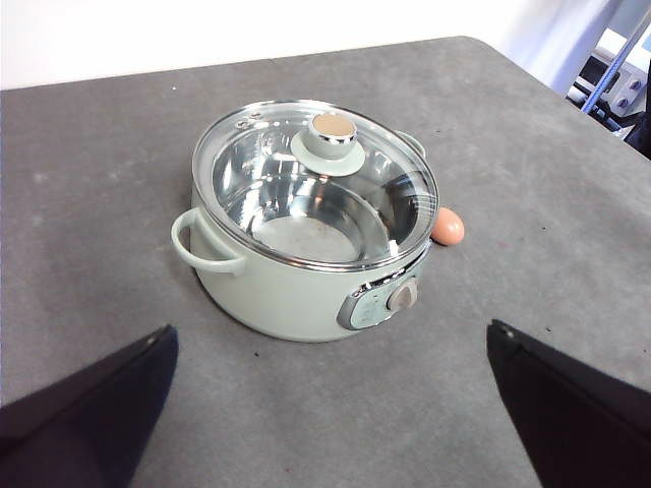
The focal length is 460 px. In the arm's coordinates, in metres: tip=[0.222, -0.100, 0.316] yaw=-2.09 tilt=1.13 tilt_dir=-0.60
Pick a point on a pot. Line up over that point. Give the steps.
Pot: pixel (294, 286)
Where the gripper would land: below the picture
Error right in the picture ≈ 0.001 m
Error up in the picture ≈ 0.170 m
Picture right, in the arm's axes = (cos(yaw), sin(yaw)) = (cos(-2.09), sin(-2.09)) = (-0.496, -0.868)
Picture up, in the arm's axes = (-sin(yaw), cos(yaw)) = (0.868, -0.496)
Move = error right · picture right + error up · picture up = 0.001 · (-0.496, -0.868) + 0.170 · (0.868, -0.496) = (0.147, -0.085) m
Target = tip + move = (0.222, -0.100) + (0.147, -0.085) = (0.369, -0.185) m
Length of the move = √(0.147² + (-0.085)²) = 0.170 m
Already lined up (within 0.02 m)? 0.170 ≥ 0.02, so no
